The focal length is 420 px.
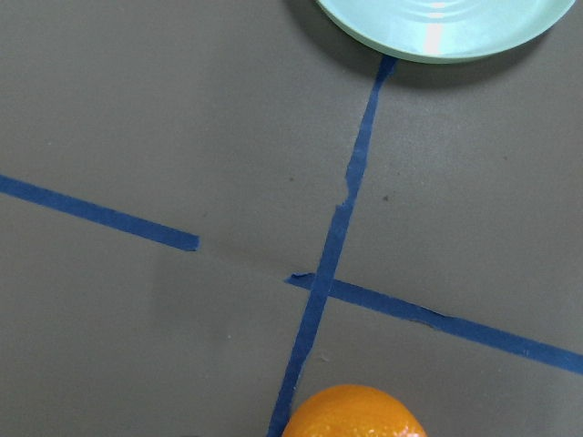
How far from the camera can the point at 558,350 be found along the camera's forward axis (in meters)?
0.225

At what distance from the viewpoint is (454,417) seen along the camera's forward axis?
0.716 ft

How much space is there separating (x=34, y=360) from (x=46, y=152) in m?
0.117

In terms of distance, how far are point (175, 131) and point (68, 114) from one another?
66 mm

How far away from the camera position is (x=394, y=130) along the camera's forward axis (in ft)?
0.817

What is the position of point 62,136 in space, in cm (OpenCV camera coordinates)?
(-13.6, -4.8, 24.9)

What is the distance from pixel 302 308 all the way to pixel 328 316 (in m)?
0.014

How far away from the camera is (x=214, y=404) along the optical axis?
220 millimetres

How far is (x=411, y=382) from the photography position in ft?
0.727

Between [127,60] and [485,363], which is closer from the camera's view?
[485,363]

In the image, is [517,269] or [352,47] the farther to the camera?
[352,47]

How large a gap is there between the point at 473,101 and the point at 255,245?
0.156 metres

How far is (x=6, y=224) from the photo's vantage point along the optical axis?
23.9 cm

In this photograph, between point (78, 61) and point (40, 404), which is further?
point (78, 61)

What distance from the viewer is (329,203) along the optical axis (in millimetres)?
241

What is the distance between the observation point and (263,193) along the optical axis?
24.2 cm

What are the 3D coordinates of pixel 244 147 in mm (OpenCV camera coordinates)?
(-28, -41, 247)

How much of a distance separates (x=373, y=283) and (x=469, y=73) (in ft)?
0.464

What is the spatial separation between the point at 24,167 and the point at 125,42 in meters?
0.097

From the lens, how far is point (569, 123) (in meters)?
0.250

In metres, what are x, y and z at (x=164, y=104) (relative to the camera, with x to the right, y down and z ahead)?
(-0.077, -0.068, 0.253)
